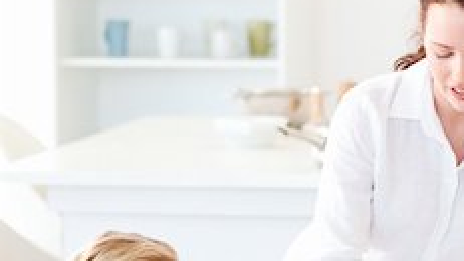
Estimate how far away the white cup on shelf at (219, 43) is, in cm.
639.8
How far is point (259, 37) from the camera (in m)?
6.375
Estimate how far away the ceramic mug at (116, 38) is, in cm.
644.9
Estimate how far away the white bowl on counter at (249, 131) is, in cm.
430.5
